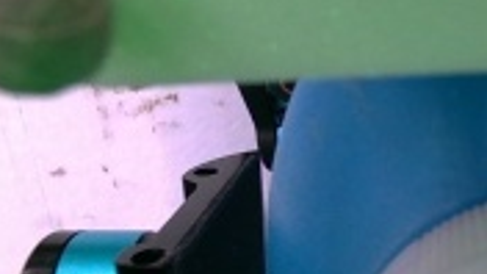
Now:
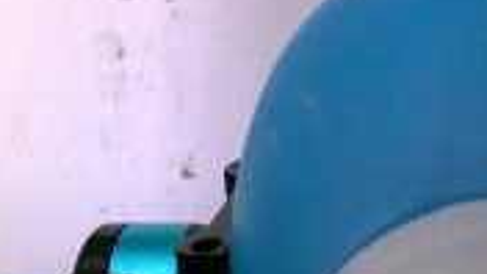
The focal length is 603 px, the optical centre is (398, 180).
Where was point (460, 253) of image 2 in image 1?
moved
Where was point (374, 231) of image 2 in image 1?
moved
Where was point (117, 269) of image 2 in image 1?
on the gripper
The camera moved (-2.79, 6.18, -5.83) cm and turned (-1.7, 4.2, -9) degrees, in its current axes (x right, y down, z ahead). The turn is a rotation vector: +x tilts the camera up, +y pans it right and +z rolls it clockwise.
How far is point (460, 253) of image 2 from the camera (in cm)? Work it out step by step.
Same point in image 1: it moved, so can't triangulate
Depth by eye ≈ 6.8 cm
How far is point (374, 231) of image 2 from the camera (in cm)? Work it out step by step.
Same point in image 1: it moved, so can't triangulate
Depth by eye ≈ 8.5 cm
